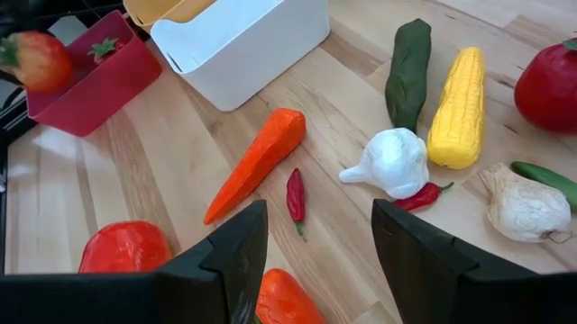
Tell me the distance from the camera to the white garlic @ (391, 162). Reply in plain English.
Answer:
In camera coordinates, the white garlic @ (391, 162) has a depth of 21.2cm.
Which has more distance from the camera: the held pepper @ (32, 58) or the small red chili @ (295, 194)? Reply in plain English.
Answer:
Seen from the camera, of the small red chili @ (295, 194) and the held pepper @ (32, 58) the further one is the held pepper.
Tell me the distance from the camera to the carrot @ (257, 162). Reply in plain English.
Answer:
Judging by eye, the carrot @ (257, 162) is 29.1cm from the camera.
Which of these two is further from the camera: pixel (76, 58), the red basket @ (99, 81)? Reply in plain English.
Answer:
As for pixel (76, 58) and the red basket @ (99, 81), the farther away is pixel (76, 58).
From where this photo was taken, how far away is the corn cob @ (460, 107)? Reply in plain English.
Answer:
The depth of the corn cob @ (460, 107) is 23.2cm.
